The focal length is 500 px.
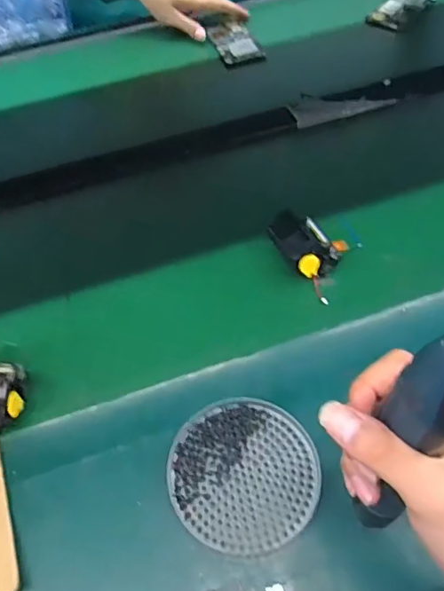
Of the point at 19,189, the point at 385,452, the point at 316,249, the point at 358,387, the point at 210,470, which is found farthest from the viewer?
the point at 19,189

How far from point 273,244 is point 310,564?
0.955ft

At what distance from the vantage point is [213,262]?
50.6cm

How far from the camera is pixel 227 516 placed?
0.374 meters

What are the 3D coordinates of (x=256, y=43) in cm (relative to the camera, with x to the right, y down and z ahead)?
(5.3, -39.0, 77.7)

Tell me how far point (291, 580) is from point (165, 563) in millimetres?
93

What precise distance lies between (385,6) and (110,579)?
89.9 cm

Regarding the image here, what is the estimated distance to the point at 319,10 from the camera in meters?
0.844

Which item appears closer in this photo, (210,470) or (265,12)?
(210,470)

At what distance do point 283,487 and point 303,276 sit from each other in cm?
20.9

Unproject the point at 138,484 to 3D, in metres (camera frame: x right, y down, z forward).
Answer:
(-0.067, 0.151, 0.396)

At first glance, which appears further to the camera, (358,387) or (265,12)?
(265,12)

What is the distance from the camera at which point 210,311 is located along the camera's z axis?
49.6cm

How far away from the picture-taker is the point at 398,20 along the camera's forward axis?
0.811m

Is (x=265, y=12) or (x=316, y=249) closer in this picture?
(x=316, y=249)

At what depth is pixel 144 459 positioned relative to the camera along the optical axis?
16.06 inches

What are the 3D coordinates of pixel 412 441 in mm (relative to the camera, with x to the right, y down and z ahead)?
(90, 69, 238)

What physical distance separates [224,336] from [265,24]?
599 mm

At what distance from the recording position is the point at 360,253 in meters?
0.533

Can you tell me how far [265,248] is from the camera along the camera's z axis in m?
0.511

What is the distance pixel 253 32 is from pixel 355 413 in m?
0.755

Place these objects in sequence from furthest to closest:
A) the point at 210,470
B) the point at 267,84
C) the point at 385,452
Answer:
1. the point at 267,84
2. the point at 210,470
3. the point at 385,452

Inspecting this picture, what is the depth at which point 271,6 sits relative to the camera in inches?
33.29
